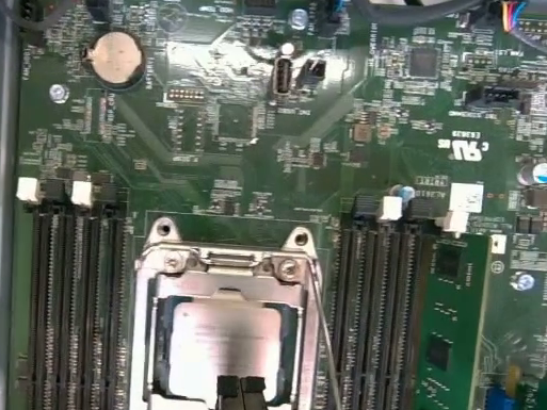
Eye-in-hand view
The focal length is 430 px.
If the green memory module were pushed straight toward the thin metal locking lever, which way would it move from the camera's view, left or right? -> left
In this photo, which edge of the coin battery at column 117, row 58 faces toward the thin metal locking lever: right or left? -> right
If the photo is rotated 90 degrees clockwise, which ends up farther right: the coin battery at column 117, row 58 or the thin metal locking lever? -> the coin battery
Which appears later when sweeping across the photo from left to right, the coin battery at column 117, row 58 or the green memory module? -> the green memory module
